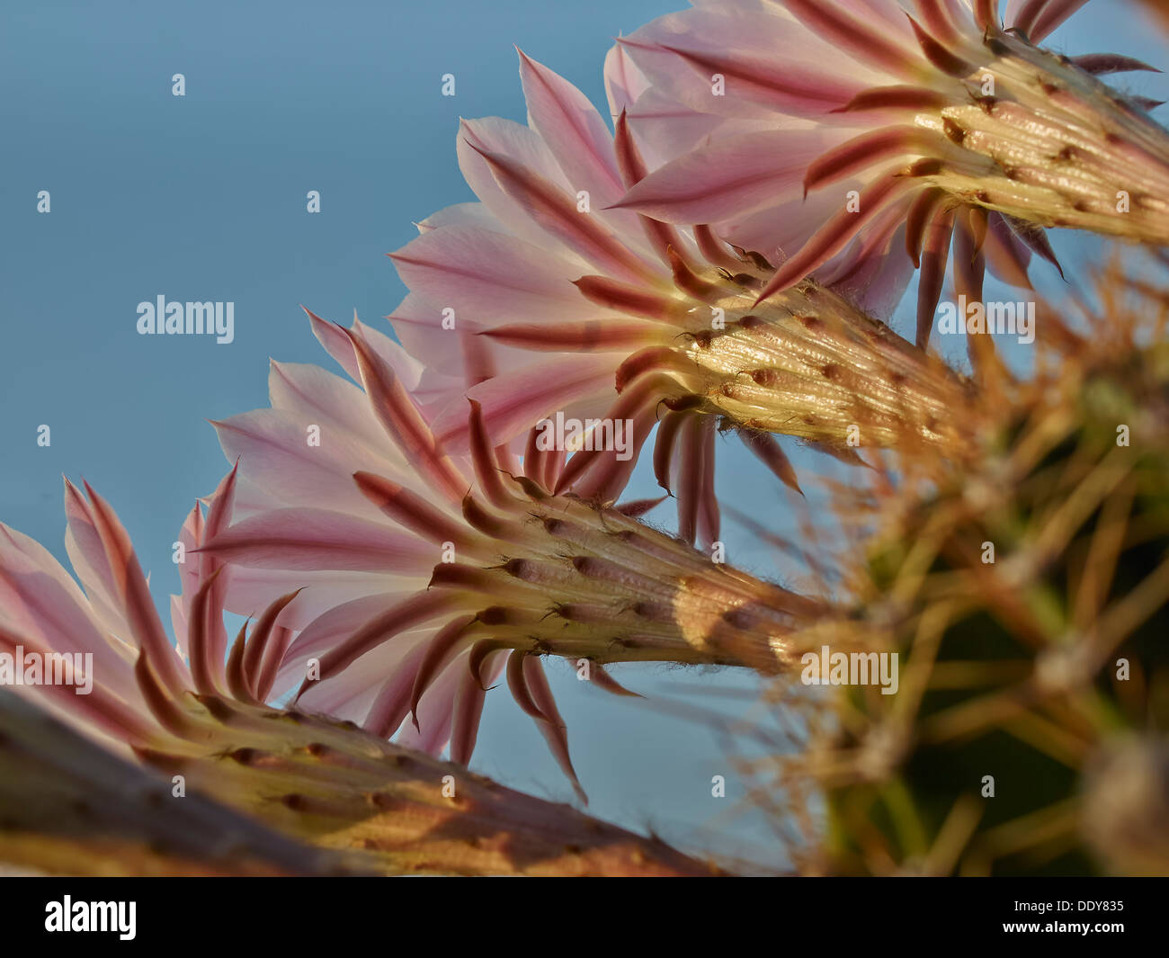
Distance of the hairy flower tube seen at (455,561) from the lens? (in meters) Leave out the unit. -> 0.386
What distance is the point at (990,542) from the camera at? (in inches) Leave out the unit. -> 10.9
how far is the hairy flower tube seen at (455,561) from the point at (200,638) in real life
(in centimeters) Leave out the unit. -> 6.3
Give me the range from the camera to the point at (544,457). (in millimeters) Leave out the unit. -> 418
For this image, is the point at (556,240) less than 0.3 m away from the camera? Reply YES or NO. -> NO.
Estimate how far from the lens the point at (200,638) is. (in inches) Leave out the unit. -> 14.6
